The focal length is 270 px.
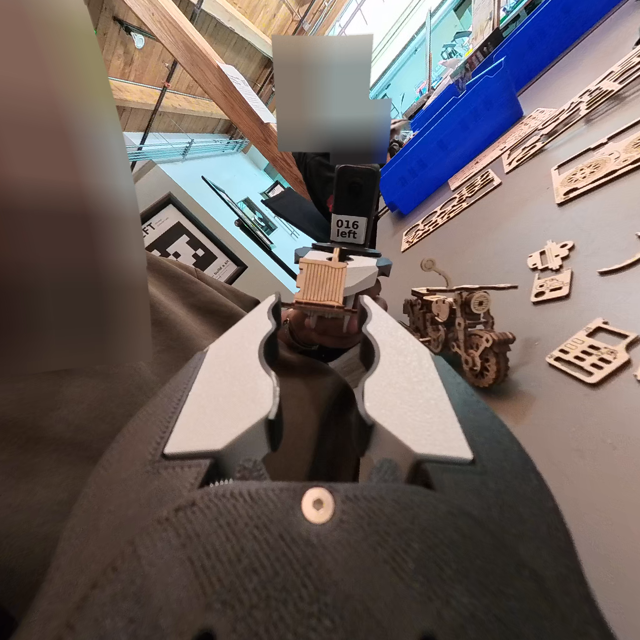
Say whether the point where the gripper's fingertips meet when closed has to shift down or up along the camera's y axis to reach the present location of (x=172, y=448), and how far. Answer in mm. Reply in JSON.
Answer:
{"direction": "down", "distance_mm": 45}

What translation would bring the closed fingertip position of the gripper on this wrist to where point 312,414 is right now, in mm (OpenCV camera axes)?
(-8, 114, 130)

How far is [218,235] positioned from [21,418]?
4498 mm

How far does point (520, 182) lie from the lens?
13.38 inches

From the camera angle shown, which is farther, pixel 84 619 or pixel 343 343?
pixel 343 343

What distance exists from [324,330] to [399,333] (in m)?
0.167

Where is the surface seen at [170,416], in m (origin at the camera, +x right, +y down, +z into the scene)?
(-0.039, 0.025, 0.070)

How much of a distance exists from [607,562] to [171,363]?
1.051 ft

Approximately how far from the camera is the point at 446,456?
0.062 meters

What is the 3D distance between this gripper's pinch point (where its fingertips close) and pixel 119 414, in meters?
0.203

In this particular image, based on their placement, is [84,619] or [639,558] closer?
[84,619]

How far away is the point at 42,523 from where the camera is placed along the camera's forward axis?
163mm

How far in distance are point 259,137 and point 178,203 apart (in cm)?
133.2

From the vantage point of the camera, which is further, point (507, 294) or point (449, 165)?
point (449, 165)

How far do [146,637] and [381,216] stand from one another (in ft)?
2.973

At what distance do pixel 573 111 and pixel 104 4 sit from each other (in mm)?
4046

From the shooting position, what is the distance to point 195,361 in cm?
8.8

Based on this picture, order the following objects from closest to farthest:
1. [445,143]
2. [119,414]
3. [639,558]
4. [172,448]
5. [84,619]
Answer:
[84,619], [172,448], [639,558], [119,414], [445,143]

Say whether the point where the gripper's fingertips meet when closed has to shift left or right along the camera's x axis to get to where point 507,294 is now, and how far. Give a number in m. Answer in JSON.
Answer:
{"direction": "right", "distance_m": 0.157}

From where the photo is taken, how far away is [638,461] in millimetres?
109

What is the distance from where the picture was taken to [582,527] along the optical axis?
0.107 metres

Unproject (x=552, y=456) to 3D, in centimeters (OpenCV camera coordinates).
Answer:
(11.2, 6.6, 13.0)

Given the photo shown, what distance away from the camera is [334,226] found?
294 mm

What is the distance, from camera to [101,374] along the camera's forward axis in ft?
0.771

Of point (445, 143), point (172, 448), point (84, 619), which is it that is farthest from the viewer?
point (445, 143)

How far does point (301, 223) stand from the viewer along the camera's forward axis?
126.5cm

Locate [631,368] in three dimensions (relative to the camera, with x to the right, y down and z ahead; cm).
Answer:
(15.2, 2.3, 13.1)
